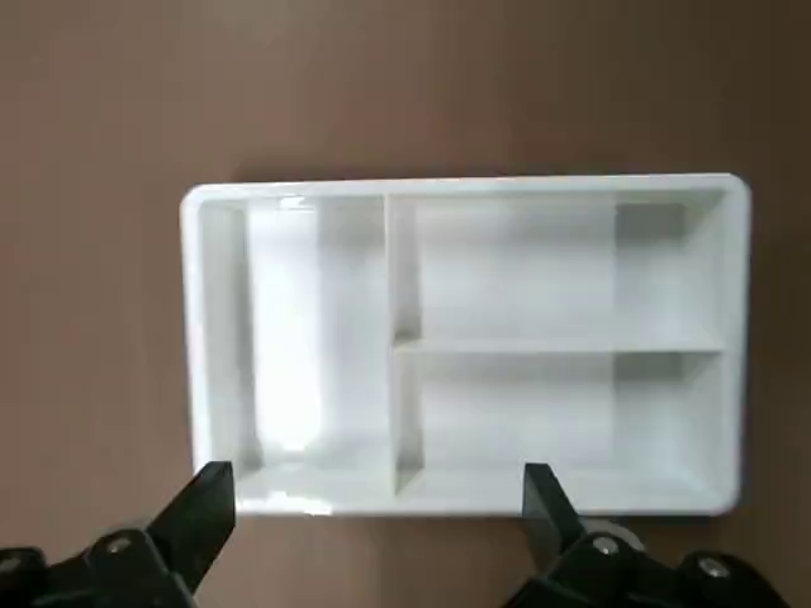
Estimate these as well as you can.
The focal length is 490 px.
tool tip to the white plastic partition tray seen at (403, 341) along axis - 8.8 centimetres
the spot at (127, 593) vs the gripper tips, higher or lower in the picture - lower
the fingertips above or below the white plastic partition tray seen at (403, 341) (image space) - below
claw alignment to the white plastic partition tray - 0.5 centimetres right, 2.5 centimetres up
